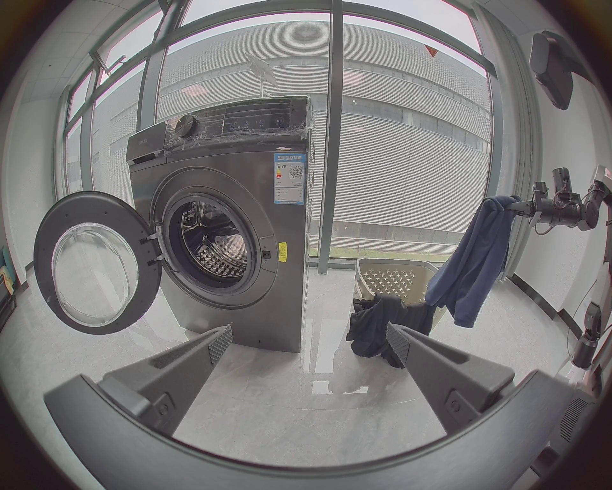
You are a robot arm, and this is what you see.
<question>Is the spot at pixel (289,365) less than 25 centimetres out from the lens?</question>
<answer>nope</answer>
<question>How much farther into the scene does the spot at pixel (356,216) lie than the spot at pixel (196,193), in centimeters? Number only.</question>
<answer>78.8</answer>
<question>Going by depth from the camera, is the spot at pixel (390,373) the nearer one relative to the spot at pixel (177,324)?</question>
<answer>yep</answer>
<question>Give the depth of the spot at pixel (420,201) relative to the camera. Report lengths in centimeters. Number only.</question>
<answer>108.1</answer>
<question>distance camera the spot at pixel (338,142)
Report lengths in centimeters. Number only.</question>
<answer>83.6</answer>
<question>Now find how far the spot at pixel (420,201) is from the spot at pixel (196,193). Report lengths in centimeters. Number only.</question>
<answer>137.6</answer>
